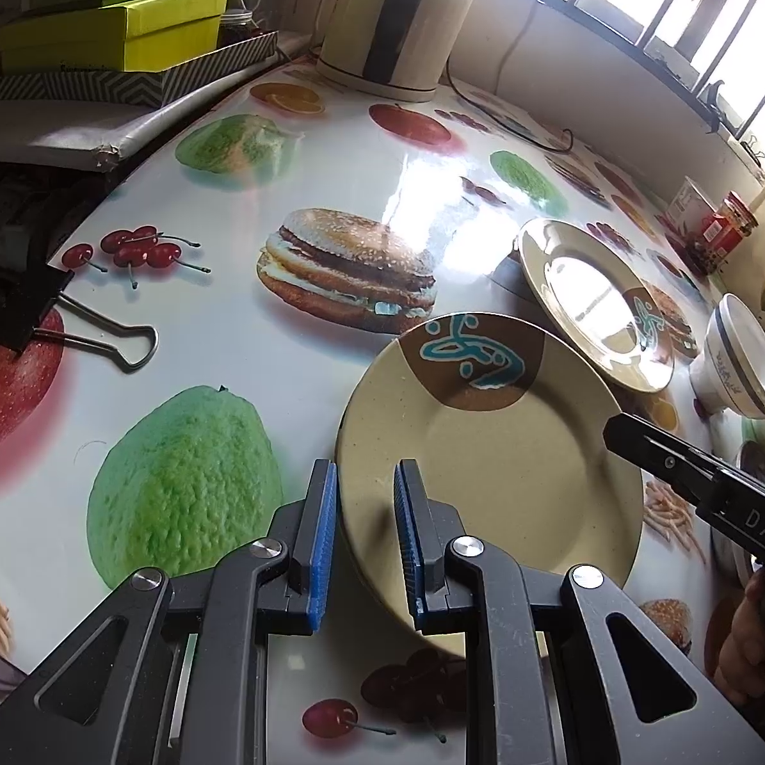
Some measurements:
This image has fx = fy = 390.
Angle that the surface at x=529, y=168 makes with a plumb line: 90 deg
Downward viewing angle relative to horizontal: 57 deg
